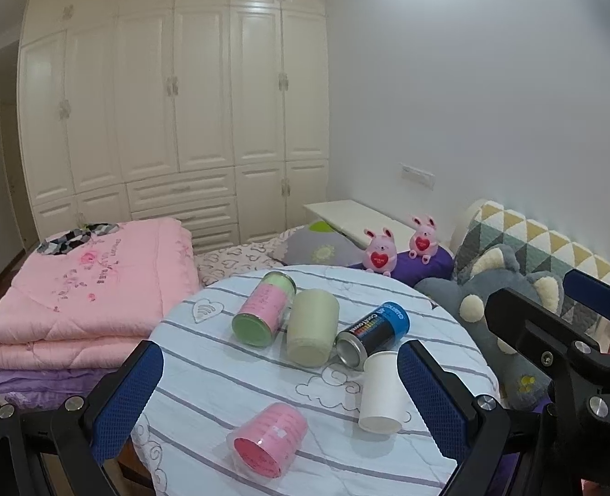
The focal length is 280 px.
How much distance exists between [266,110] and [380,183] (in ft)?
3.183

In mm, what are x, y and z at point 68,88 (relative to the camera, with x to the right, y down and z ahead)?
(-1533, -1114, 1159)

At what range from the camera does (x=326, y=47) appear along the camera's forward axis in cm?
186.5

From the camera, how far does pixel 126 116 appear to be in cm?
146.1

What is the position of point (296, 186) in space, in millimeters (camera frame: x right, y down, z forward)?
(-62, -491, 2235)

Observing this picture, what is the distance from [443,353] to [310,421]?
0.245 meters

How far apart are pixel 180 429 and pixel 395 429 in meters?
0.256

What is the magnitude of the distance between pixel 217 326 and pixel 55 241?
1315 millimetres

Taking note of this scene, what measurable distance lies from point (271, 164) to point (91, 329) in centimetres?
172.1

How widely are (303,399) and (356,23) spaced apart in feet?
7.087

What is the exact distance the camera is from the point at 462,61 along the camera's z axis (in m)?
0.987

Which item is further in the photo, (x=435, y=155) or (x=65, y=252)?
(x=435, y=155)

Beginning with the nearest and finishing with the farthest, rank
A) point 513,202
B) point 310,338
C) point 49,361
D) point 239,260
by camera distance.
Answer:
point 310,338 < point 49,361 < point 513,202 < point 239,260

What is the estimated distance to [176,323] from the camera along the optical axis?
0.453 metres

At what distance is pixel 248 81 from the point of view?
5.723 ft

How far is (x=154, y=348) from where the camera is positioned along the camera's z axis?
93 mm

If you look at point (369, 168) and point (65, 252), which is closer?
point (65, 252)

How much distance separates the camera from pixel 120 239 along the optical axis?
1133 mm

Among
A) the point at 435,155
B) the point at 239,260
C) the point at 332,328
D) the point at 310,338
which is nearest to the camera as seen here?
the point at 310,338

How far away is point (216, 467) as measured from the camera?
0.229 m

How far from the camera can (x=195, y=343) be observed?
41.4 centimetres

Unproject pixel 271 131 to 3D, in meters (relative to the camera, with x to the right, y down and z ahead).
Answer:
(-0.232, -0.868, 1.972)

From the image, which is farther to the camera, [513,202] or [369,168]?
[369,168]
